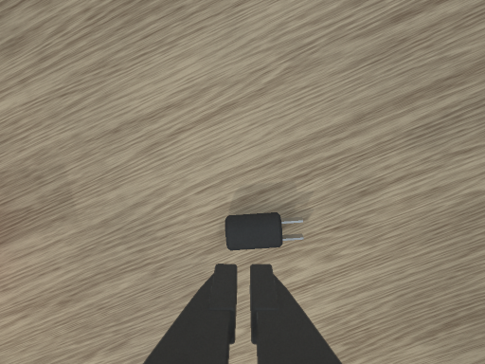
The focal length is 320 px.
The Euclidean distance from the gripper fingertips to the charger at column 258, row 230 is 3.4 inches.
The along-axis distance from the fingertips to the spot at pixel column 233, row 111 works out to 4.1 inches.
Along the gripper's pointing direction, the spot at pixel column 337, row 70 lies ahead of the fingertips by 4.1 inches.
